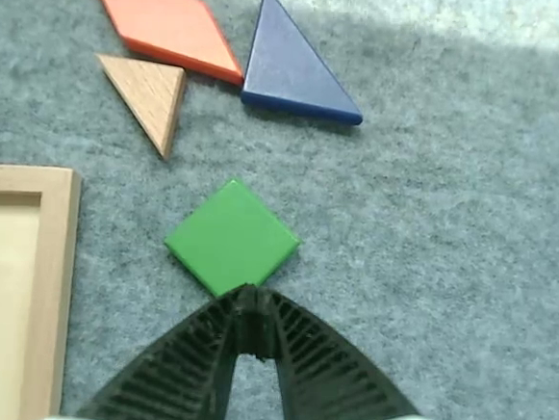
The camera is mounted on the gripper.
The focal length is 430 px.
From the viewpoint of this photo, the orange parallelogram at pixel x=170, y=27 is 17.1 centimeters away.
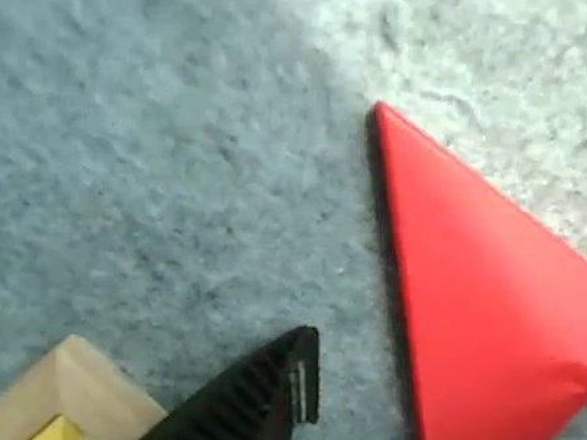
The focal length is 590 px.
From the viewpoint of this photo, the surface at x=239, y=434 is 9.3 centimeters away.
